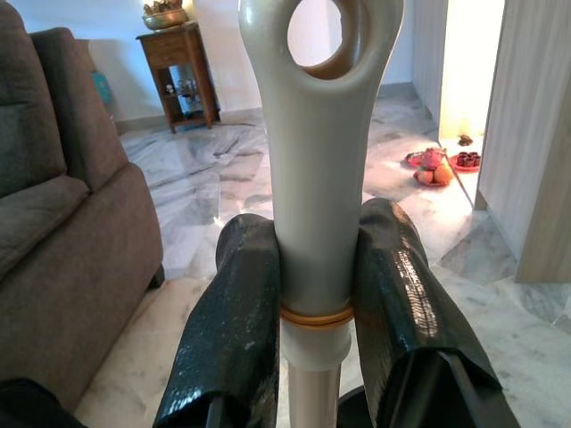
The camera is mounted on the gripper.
Quick one: depth of the point at 301,134 (centimetres)? Round it. Digits only.
Answer:
7
Could you estimate how far the broom handle located at 314,160 is from the camera (centimetres)? Round it. Digits only.
Answer:
7
Compute the depth of the point at 303,269 in camera coordinates. Give it in centimetres. Round it. Digits only.
Answer:
8
Is the point at 78,187 out past 130 cm from the camera?
Answer:
no
Please tell me the depth of the point at 14,200 as seen from the camera. Give it in centimetres. Round it. Digits only.
Answer:
79
What's the depth of the point at 92,162 in this frame (centimetres)? Round it. Digits only.
Answer:
93
Given the point at 344,257 and the point at 57,396, return the one closer to the camera.
Answer:
point at 344,257
how far is it the point at 301,134 to the point at 78,187
Give it in centimetres. Round it. Digits only.
Answer:
95
